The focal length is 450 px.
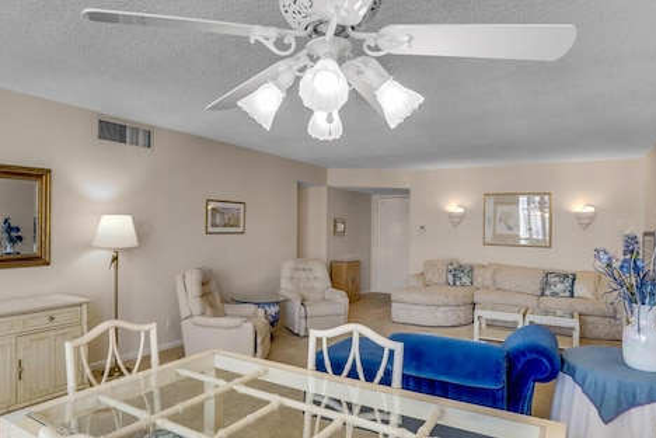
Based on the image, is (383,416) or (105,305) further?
(105,305)

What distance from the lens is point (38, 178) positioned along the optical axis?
11.6 ft

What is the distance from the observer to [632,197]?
255 inches

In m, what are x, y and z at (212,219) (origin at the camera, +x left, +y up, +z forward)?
(1.41, -0.01, 5.35)

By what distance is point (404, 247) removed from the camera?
29.8 ft

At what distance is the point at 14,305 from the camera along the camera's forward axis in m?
3.15

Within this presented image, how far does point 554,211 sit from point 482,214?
1005 millimetres

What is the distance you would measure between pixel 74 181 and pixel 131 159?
0.63m

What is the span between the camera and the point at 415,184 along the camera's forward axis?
7.84 meters

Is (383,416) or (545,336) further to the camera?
(545,336)

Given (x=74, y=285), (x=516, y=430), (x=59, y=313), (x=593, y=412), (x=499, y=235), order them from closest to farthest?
1. (x=516, y=430)
2. (x=593, y=412)
3. (x=59, y=313)
4. (x=74, y=285)
5. (x=499, y=235)

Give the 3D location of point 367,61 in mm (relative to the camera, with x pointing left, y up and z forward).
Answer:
(-133, 538, 1524)

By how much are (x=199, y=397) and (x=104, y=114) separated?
3.27 meters

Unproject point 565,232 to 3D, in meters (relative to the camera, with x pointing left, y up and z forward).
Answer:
(-3.50, -0.19, 6.84)

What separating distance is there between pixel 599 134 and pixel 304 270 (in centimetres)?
374

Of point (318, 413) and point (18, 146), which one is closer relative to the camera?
point (318, 413)

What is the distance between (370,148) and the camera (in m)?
5.71

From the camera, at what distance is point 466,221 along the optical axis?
7465 millimetres

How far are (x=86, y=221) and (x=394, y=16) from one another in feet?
10.6

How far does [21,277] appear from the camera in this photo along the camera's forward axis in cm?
346

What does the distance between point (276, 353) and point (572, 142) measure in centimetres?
414

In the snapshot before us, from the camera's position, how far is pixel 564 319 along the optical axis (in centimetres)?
519

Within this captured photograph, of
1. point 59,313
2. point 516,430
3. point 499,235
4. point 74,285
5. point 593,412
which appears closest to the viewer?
point 516,430
